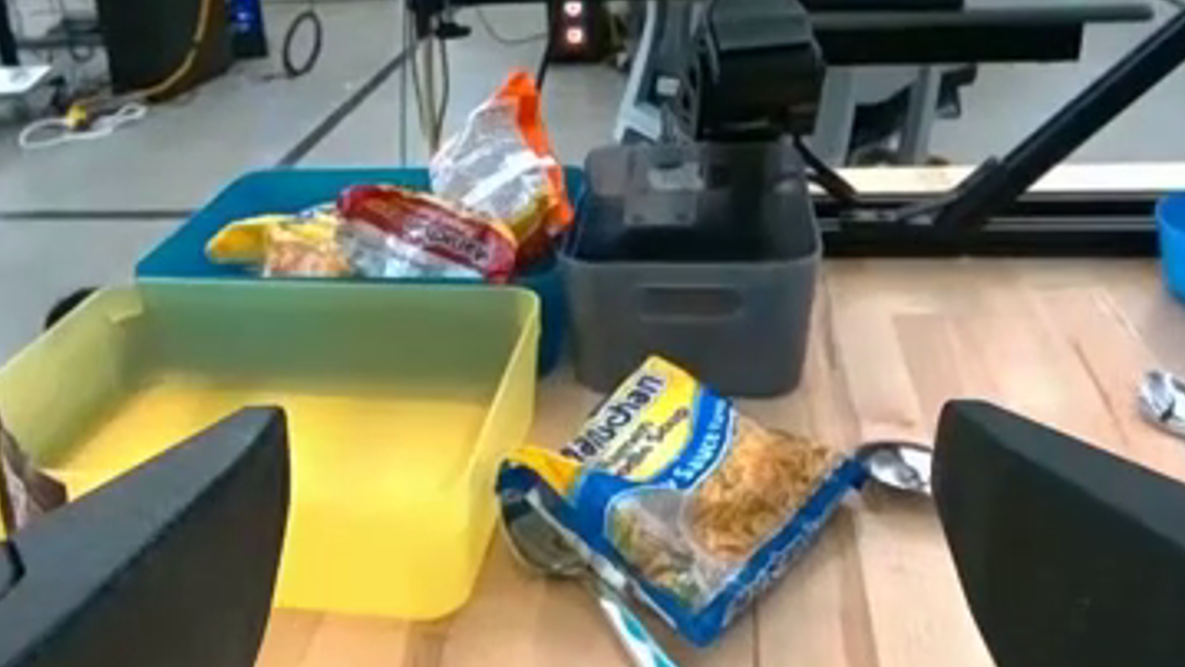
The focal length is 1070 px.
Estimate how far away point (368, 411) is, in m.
0.587
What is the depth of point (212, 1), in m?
4.734
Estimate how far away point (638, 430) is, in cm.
47.7
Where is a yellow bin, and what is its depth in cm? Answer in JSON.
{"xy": [394, 364], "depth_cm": 59.5}
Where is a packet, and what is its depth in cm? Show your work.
Location: (694, 496)
Endpoints: (585, 424), (788, 559)
Size in the image = sqrt((788 - 585)^2 + (559 - 424)^2) = 244 px
Real size: about 10.5 cm
Distance = focal length * real size / size in the image = 1070 * 10.5 / 244 = 46.0 cm
